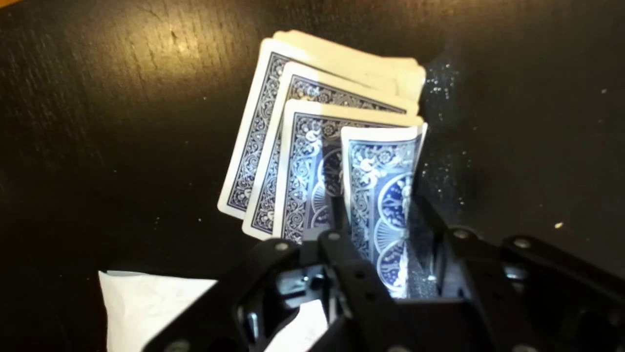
**I need to know: is the top card at [373, 165] over 0.22 meters from the camera?
a) Yes
b) No**
b)

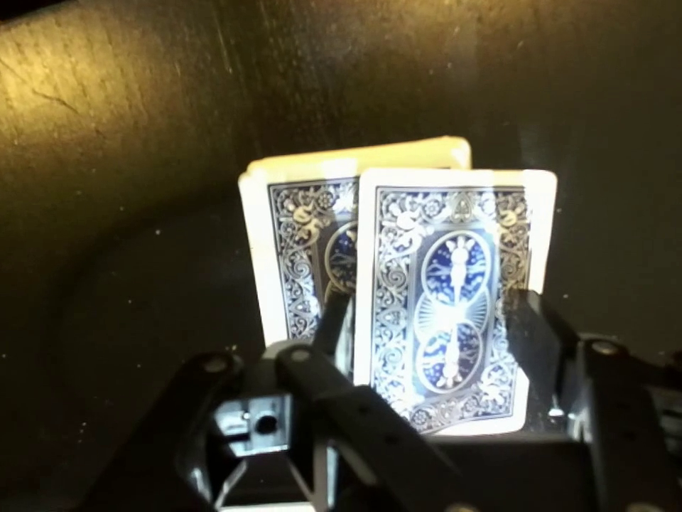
**I need to know: is pixel [486, 387] over 0.4 meters from the camera?
a) No
b) Yes**
a)

